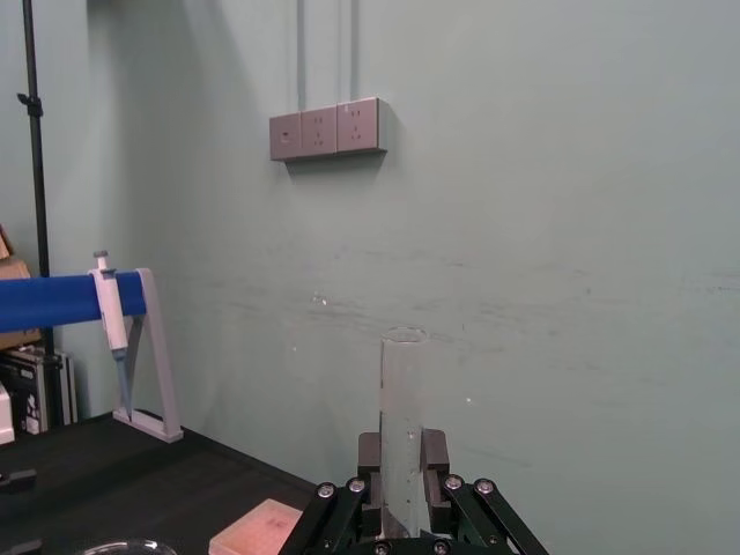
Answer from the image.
Prompt: Need to know how much deeper the surface at 213,135 is than the surface at 445,294.
Response: Compared with the surface at 445,294, the surface at 213,135 is farther from the lens by 300 mm.

Prompt: Given 1300 mm, is the surface at 522,155 nearer the camera than that?
Response: Yes.

Prompt: Is distance camera to the surface at 352,452 smaller than 500 mm?
Response: No.

Prompt: Which of these two is further from the camera: the surface at 199,53, the surface at 72,213?
Response: Measured from the camera, the farther of the surface at 199,53 and the surface at 72,213 is the surface at 72,213.

